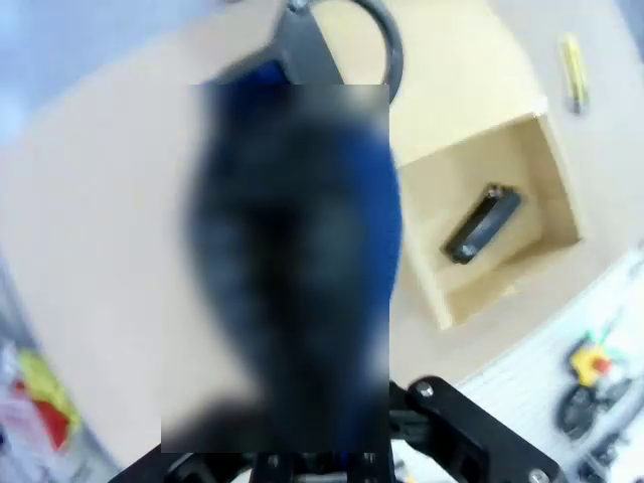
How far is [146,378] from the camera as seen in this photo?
1.356 feet

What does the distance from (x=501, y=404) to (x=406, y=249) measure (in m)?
0.515

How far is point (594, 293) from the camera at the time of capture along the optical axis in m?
0.660

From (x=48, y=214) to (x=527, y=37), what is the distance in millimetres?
753

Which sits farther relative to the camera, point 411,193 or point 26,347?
point 26,347

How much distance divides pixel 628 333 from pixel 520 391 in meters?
0.303

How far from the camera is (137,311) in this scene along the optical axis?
0.407 m

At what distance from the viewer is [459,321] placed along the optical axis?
0.377m

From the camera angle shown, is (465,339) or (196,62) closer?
(196,62)

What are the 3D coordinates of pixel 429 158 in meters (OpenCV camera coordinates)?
(0.136, -0.113, 0.445)

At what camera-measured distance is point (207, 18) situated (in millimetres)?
389

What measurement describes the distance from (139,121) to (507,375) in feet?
2.526

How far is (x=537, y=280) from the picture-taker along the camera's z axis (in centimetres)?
48.6

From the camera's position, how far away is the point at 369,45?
34.4cm

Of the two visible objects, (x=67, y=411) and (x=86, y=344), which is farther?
(x=67, y=411)

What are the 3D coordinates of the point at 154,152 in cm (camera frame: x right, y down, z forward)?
(-20.3, -11.3, 39.6)

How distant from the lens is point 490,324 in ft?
1.569
